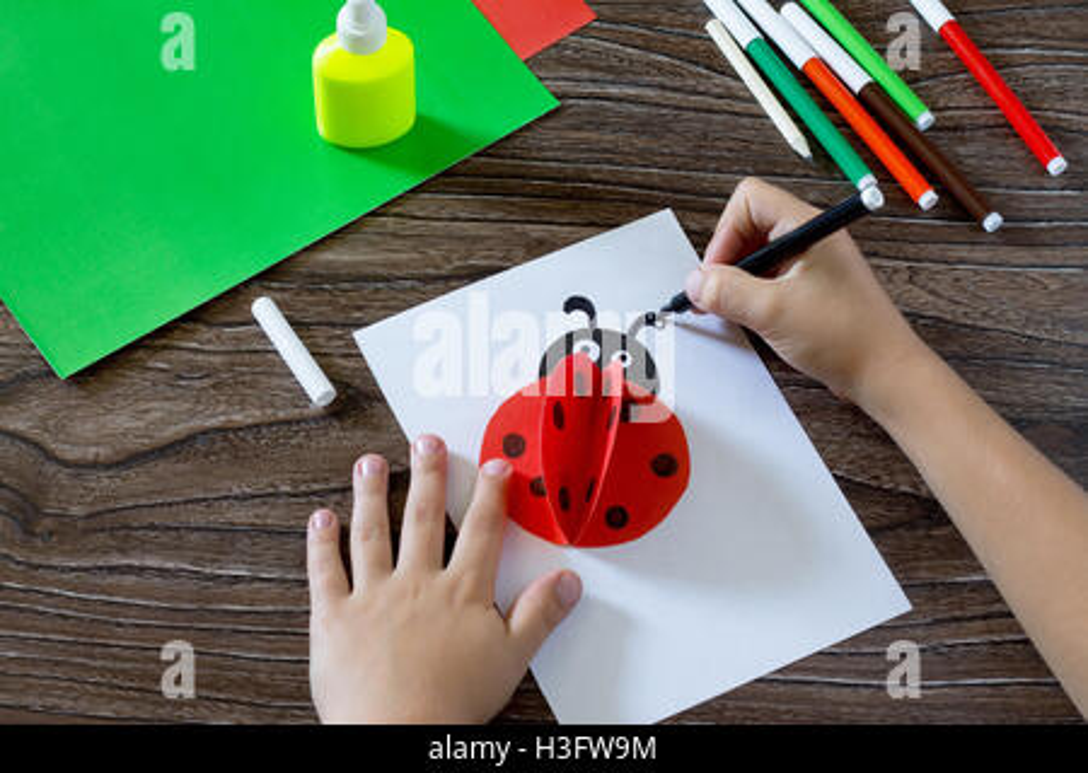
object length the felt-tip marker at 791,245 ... 0.113 m
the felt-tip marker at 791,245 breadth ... 0.009 m
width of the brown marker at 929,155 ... 0.011 m
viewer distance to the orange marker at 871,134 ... 0.754 m
